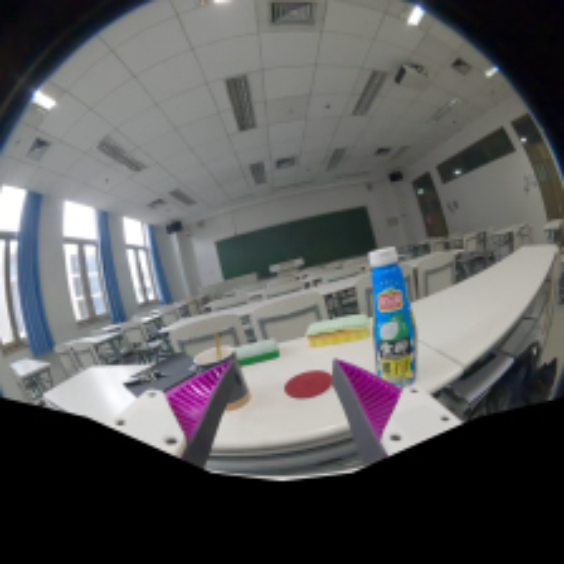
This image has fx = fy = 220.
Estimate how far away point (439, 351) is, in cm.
30.3
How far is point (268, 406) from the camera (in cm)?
31.3
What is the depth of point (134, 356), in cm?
244.9
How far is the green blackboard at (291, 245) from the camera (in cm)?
628.3
